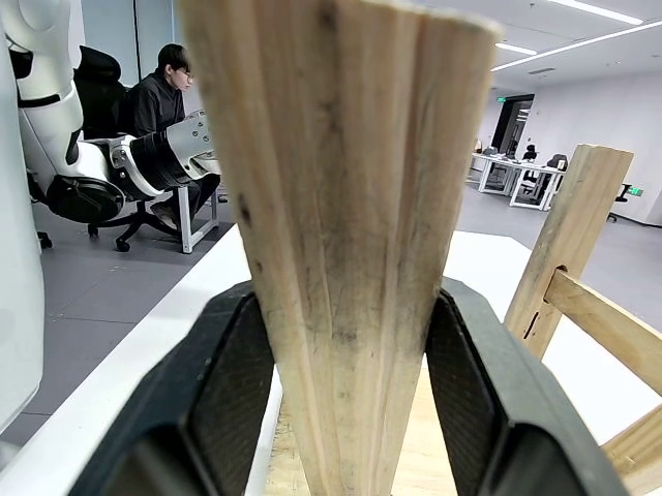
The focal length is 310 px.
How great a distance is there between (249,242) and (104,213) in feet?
1.213

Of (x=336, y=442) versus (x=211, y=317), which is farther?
(x=336, y=442)

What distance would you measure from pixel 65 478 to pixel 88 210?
0.834 feet

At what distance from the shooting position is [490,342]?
0.198 feet

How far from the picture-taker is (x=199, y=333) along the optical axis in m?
0.064

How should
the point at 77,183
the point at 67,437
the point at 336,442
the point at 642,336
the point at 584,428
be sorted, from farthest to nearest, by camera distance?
the point at 77,183
the point at 67,437
the point at 642,336
the point at 336,442
the point at 584,428

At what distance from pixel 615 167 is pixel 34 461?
0.413m

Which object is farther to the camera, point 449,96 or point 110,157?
point 110,157

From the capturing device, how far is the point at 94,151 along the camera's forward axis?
33.4cm

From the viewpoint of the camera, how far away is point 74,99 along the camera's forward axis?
0.287m

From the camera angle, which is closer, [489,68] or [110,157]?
[489,68]

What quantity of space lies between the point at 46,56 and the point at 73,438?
0.293 meters

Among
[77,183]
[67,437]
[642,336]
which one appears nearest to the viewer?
[642,336]

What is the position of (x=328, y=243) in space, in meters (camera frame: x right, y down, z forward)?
(-0.003, -0.004, 0.063)

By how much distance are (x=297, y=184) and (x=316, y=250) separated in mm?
14

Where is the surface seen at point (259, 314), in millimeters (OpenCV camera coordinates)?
(-21, 13, 78)

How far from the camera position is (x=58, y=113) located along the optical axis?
0.916ft

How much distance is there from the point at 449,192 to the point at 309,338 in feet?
0.151

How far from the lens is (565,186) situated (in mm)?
202

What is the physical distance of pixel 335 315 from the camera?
0.237ft

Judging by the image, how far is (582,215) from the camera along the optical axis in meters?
0.195

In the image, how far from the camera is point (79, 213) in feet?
1.091

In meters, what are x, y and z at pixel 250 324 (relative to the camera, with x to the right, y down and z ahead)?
(-0.022, 0.014, 0.073)
